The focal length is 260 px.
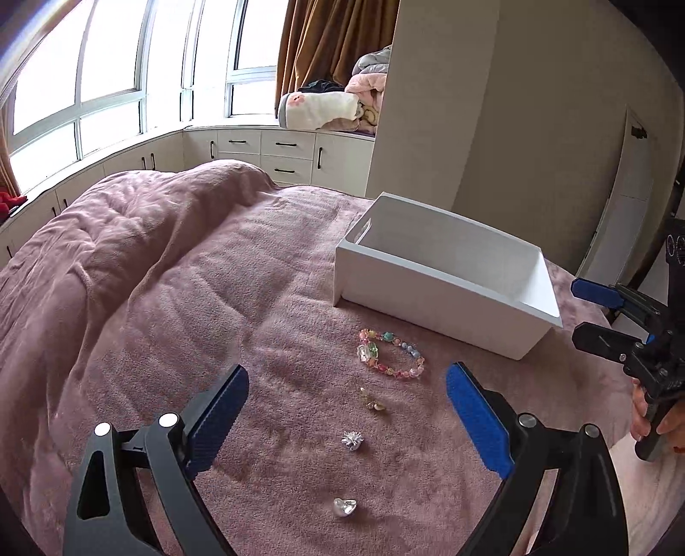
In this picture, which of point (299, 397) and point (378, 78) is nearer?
point (299, 397)

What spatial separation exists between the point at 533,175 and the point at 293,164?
1.311m

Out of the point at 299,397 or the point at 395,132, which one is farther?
the point at 395,132

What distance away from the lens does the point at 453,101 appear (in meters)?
0.739

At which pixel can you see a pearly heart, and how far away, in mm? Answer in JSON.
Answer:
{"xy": [345, 507], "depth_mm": 176}

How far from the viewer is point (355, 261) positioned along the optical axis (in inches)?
12.05

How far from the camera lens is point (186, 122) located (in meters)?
1.780

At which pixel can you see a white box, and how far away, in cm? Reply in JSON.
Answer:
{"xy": [427, 294], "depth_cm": 29.7}

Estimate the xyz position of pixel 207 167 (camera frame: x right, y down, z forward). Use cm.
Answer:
(-33.7, -31.4, 52.4)

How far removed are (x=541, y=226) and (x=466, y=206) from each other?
0.443 metres

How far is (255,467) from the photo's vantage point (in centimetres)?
18.9

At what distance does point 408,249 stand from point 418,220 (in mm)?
59

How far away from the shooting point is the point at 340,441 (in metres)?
0.227

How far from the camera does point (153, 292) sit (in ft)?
0.956

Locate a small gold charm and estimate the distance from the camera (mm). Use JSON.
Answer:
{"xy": [371, 403], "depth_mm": 254}

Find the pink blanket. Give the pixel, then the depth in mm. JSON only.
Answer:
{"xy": [193, 299], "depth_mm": 298}

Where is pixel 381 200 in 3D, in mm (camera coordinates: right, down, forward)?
(60, -155, 409)

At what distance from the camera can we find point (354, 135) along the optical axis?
4.032 feet

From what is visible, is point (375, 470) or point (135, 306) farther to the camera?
point (135, 306)

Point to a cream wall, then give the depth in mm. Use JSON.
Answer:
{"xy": [492, 107], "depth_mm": 734}

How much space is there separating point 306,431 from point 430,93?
1.101 metres

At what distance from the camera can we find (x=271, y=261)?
383mm

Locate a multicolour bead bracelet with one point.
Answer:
[392, 355]
